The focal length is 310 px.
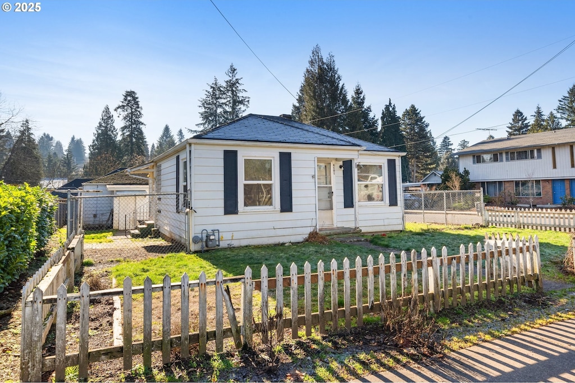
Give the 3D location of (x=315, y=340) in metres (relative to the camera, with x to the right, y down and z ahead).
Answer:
(0.32, 1.68, 3.49)

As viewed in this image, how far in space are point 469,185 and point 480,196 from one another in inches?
722

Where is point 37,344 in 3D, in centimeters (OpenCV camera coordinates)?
(-208, 128, 258)

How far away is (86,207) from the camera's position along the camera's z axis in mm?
18906

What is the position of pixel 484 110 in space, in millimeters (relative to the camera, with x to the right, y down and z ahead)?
(11859, -4892, 18562)

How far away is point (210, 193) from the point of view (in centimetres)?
916

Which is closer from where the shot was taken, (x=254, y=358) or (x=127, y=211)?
(x=254, y=358)

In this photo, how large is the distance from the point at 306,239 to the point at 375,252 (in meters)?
2.55

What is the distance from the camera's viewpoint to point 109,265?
25.0 ft

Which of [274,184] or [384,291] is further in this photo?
[274,184]

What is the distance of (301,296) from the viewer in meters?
5.18

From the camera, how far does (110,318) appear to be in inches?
165

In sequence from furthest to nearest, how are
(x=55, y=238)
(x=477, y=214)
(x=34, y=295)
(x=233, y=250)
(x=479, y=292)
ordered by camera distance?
(x=477, y=214) > (x=55, y=238) > (x=233, y=250) > (x=479, y=292) > (x=34, y=295)

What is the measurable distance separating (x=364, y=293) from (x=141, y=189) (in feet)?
58.8

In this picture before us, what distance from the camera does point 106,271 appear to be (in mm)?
6941

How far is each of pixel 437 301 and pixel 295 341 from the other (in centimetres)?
214

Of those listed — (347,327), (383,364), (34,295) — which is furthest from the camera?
(347,327)

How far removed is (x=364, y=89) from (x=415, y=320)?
47727 mm

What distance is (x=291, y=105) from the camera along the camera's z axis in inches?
1812

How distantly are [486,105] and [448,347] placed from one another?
738 inches

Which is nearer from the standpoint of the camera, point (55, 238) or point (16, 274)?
point (16, 274)

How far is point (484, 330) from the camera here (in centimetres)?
379

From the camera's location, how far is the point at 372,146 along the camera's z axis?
516 inches
